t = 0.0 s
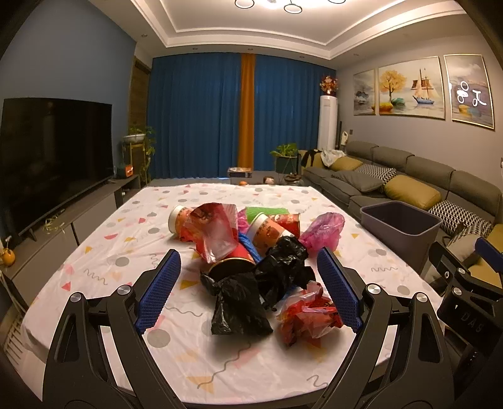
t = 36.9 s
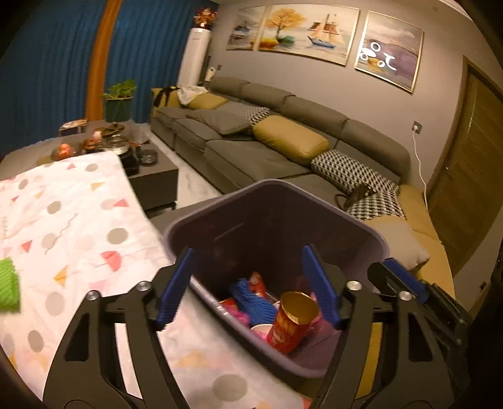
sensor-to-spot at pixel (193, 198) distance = 136cm
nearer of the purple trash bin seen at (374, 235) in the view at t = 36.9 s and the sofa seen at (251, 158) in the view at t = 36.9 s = The purple trash bin
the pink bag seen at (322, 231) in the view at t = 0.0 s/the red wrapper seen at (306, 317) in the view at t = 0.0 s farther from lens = The pink bag
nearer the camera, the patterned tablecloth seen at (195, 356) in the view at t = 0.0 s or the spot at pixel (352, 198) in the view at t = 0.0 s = The patterned tablecloth seen at (195, 356) in the view at t = 0.0 s
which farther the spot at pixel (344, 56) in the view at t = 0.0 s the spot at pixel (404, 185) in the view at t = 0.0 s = The spot at pixel (344, 56) in the view at t = 0.0 s
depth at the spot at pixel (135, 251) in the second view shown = 21cm
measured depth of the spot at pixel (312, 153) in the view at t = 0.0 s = 291cm
